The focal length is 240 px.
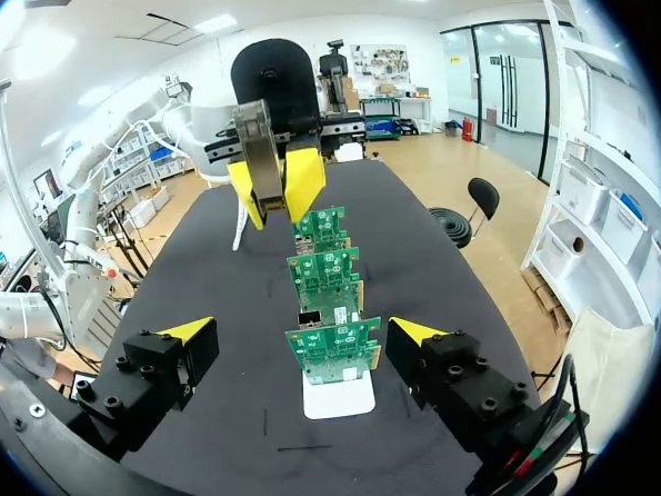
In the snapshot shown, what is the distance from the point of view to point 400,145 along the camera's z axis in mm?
3348

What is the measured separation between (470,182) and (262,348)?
3.908 ft

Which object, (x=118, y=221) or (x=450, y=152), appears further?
(x=450, y=152)

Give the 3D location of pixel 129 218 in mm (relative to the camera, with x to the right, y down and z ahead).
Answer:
(-2625, -369, 2236)

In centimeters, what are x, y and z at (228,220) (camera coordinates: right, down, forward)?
(-26.8, -7.1, 57.7)

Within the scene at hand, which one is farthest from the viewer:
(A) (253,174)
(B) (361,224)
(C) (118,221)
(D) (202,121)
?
(C) (118,221)

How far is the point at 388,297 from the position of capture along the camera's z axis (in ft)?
1.109

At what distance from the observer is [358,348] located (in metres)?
0.172

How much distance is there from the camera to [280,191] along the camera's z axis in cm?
10.6

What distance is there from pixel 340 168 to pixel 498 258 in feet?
4.400

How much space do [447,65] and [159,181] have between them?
240.14 inches

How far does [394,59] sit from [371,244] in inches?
179.48

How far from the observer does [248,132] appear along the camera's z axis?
8.7 cm

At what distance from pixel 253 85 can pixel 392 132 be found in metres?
4.063

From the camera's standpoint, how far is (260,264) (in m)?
0.432

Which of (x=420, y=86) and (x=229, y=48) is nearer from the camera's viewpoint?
(x=229, y=48)

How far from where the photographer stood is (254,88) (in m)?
0.150

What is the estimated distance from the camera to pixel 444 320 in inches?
11.28

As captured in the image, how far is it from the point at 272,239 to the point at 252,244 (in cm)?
4.4

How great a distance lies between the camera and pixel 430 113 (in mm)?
3816

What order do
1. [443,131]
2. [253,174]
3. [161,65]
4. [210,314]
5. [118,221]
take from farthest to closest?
[443,131], [161,65], [118,221], [210,314], [253,174]

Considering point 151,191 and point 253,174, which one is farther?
point 151,191

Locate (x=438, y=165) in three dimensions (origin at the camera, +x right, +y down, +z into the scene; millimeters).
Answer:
(1380, -1029, 2628)
